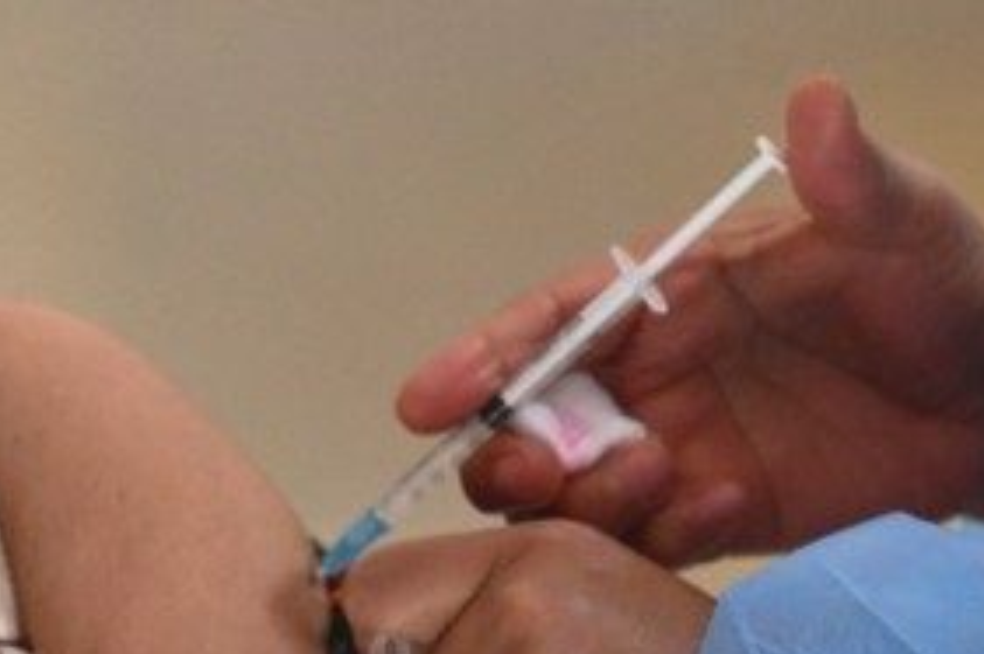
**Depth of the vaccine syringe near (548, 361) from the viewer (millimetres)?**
Depth: 733 millimetres.

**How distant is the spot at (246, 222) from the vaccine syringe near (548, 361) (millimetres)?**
It's about 354 millimetres.

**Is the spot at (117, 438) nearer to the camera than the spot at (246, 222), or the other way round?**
That's the spot at (117, 438).

